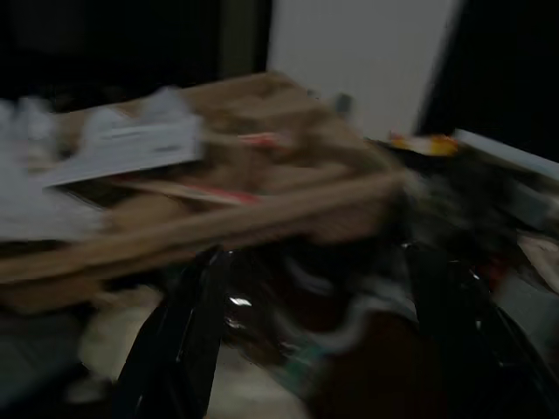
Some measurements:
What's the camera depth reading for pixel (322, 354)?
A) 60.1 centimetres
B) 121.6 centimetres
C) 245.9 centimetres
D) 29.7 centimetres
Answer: D
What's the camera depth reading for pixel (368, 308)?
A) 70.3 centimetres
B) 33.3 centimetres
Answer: B
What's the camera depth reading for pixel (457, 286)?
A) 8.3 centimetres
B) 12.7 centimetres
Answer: A
